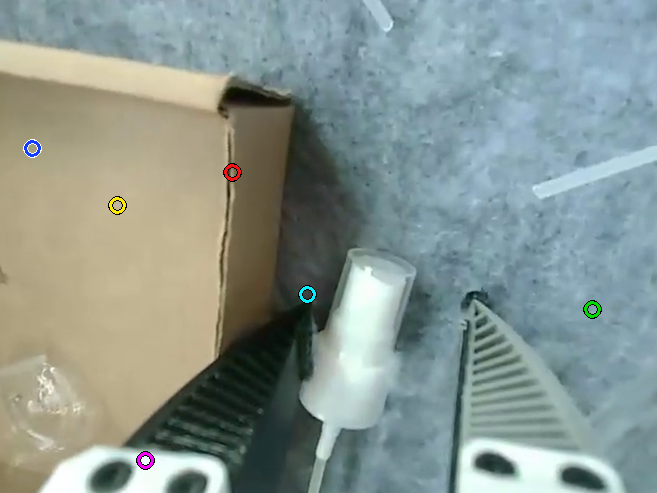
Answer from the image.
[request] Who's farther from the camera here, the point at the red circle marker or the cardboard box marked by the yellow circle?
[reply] cardboard box marked by the yellow circle
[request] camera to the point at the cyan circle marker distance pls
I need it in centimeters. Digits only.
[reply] 13.4
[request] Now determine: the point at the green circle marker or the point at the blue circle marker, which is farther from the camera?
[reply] point at the blue circle marker
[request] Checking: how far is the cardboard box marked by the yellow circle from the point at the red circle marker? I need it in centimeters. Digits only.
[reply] 6.5
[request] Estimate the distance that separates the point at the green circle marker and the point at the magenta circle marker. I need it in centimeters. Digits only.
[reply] 10.5
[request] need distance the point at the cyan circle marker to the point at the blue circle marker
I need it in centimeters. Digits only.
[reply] 9.0
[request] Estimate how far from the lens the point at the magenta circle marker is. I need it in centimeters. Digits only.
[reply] 7.6
